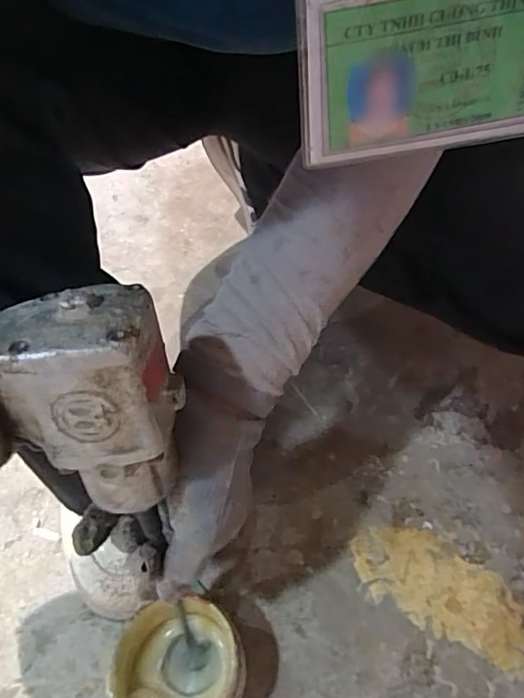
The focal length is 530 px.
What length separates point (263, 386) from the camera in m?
0.28

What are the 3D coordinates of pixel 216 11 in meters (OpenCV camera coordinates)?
(-0.019, -0.145, 0.216)

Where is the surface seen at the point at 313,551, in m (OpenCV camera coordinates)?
(0.040, 0.158, 0.425)

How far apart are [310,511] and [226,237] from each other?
1.197 feet

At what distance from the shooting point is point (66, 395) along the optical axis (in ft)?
0.67

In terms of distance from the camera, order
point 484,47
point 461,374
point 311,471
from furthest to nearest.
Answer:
point 461,374 → point 311,471 → point 484,47

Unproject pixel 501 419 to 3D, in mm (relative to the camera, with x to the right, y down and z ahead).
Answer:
(218, 63, 484)

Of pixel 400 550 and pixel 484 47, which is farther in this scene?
pixel 400 550

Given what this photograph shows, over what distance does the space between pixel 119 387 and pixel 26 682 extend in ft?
1.00

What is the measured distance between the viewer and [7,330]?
0.688 ft

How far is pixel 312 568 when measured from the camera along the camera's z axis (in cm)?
41.6

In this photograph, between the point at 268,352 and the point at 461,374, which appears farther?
the point at 461,374

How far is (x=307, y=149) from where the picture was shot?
0.21m

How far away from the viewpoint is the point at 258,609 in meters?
0.40

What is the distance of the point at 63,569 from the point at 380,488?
0.27m

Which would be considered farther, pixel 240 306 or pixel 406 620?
pixel 406 620

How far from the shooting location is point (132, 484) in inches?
9.49

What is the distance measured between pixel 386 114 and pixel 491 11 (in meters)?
0.05

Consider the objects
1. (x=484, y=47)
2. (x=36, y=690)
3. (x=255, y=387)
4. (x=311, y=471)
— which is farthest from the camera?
(x=311, y=471)

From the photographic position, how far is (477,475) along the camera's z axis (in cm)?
45.4

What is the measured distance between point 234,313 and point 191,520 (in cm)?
10.8

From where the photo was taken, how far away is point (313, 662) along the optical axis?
38.0cm

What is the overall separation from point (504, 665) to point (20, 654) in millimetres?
341
